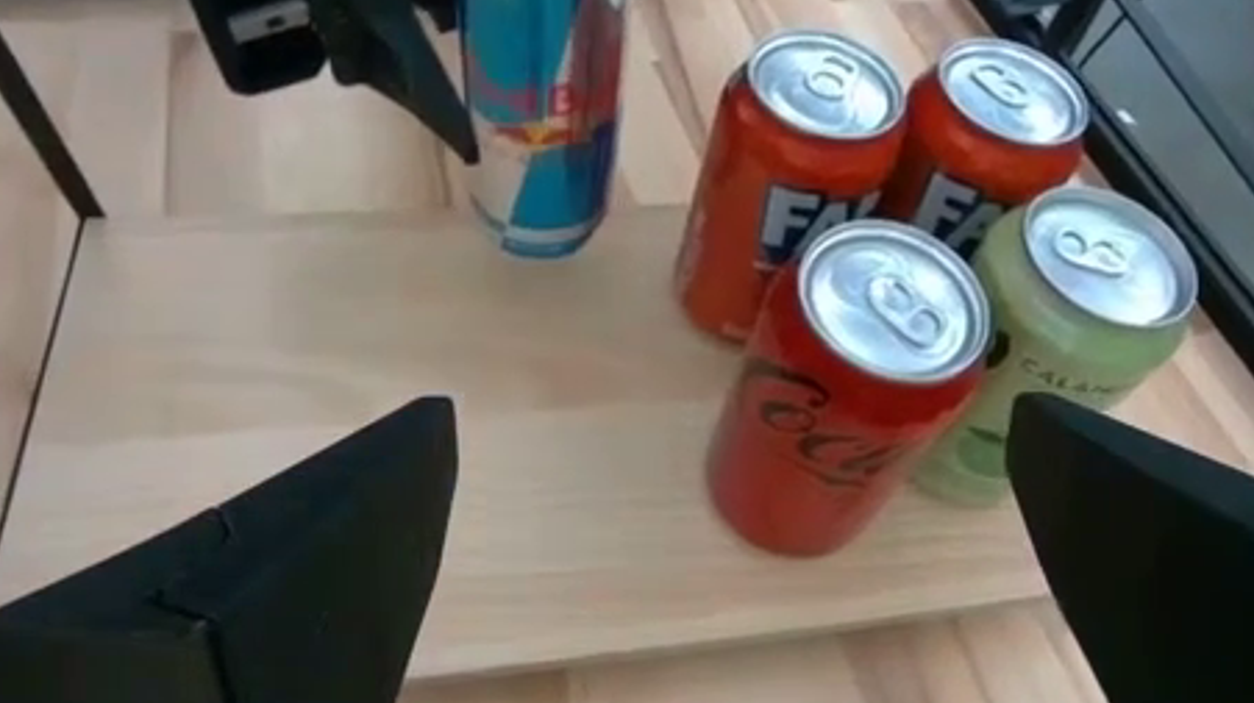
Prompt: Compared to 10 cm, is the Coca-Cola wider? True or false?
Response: false

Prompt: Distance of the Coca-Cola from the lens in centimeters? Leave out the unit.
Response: 24.3

